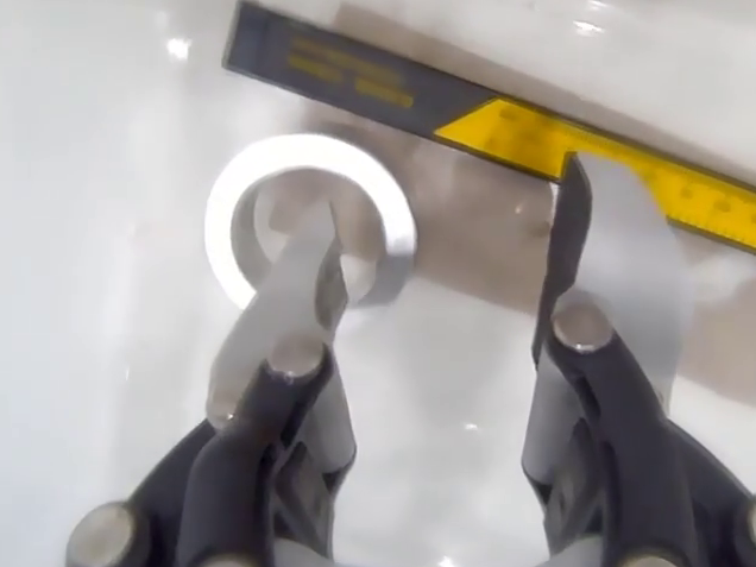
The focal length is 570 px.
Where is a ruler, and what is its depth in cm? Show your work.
Position in the image: (275, 48)
Opposite edges: (531, 174), (553, 112)
Size in pixels = √((553 − 531)² + (174 − 112)²) = 66 px
True size ≈ 1.5 cm
Distance = focal length × true size ÷ size in pixels = 570 × 1.5 ÷ 66 = 13.0 cm
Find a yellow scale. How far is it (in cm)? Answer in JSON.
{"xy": [508, 131], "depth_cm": 13.3}
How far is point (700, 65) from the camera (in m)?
0.138
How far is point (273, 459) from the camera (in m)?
0.073
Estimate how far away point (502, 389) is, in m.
0.162
